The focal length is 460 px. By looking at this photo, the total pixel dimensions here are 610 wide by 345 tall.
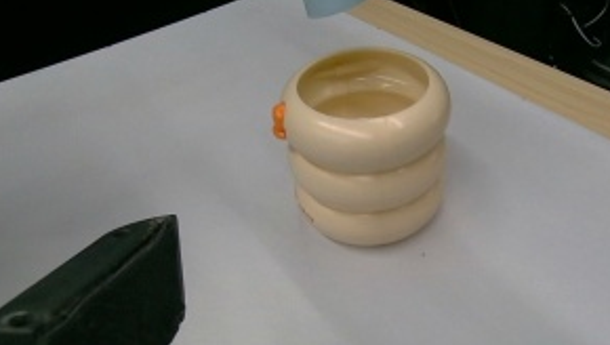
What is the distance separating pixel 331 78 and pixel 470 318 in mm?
173

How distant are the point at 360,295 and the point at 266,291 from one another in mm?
60

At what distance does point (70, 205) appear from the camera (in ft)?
1.235

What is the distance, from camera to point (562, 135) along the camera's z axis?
13.90 inches

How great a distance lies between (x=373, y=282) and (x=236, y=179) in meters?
0.146

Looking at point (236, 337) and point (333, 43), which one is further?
point (333, 43)

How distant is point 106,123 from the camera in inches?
17.90

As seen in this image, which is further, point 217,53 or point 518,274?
point 217,53

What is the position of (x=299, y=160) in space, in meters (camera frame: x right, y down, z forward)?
(-0.002, -0.007, 0.276)

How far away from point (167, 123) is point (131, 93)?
7.4 cm

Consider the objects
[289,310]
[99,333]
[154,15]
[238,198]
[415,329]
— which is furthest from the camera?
[154,15]

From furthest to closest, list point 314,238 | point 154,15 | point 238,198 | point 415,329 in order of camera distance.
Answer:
point 154,15
point 238,198
point 314,238
point 415,329

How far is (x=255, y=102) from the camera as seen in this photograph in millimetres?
450

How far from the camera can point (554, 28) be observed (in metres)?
1.358

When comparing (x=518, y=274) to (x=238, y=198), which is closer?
(x=518, y=274)

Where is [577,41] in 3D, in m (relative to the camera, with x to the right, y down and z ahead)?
(0.919, -0.446, 1.464)

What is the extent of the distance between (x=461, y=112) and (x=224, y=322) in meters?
0.262

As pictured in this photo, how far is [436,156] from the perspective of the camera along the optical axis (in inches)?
10.59

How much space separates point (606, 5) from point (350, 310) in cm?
160.1

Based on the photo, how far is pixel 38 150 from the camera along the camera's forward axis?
43.6 cm

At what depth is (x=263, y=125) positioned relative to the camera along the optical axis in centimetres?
41.9

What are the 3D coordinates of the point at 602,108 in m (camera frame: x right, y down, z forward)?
(0.277, -0.061, 0.399)

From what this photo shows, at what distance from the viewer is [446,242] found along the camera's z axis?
0.295 meters
